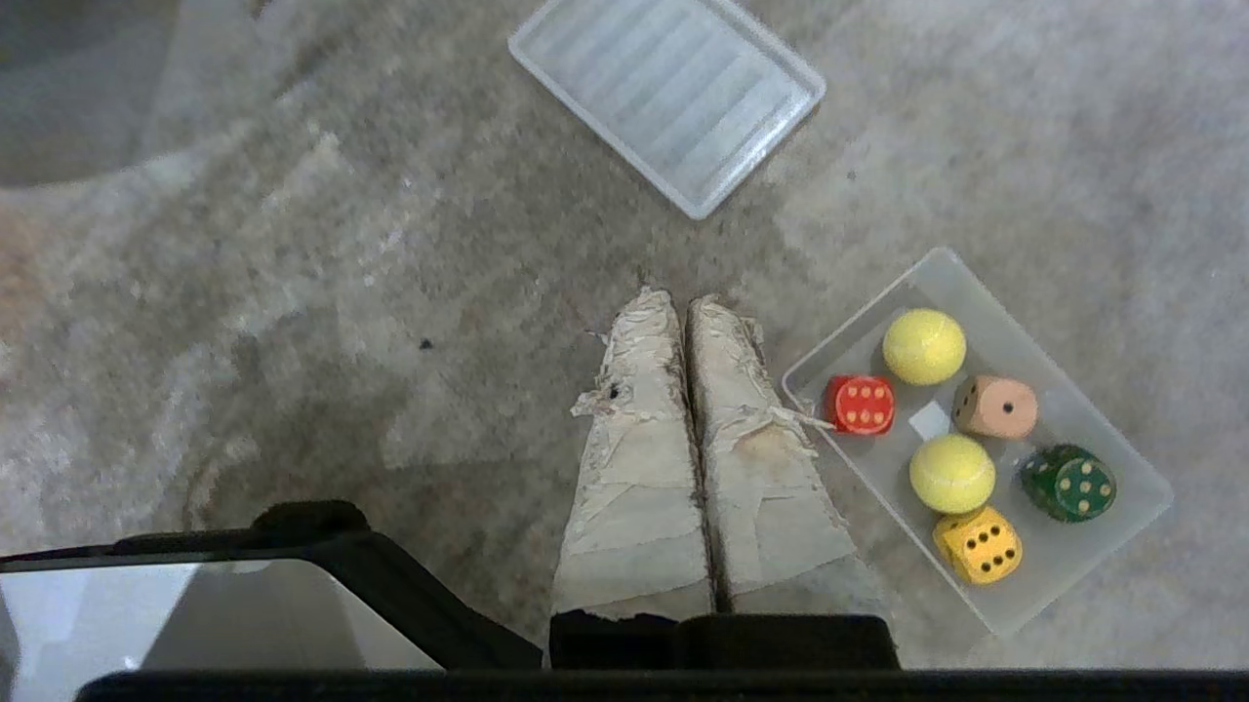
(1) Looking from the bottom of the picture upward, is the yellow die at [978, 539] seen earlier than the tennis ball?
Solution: Yes.
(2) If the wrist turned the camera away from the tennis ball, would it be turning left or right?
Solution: Left.
